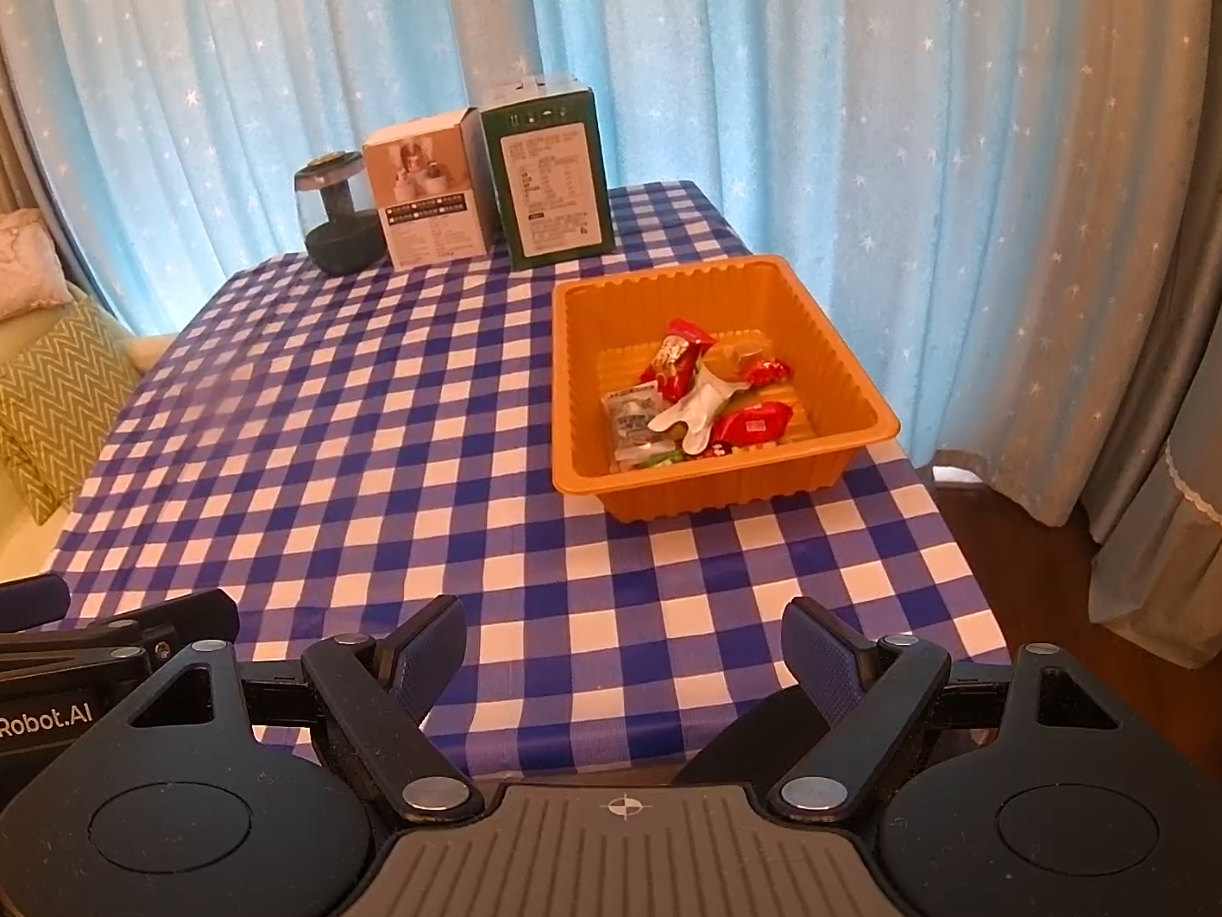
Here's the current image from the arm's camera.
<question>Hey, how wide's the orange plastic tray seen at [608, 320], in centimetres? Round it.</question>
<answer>That'd be about 22 centimetres.</answer>
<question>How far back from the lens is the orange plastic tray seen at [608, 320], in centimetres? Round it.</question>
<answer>I'd estimate 58 centimetres.</answer>
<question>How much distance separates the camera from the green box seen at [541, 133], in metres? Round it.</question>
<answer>Its depth is about 0.65 metres.</answer>
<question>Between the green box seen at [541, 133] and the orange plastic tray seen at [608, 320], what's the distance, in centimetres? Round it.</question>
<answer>About 25 centimetres, straight-line.</answer>
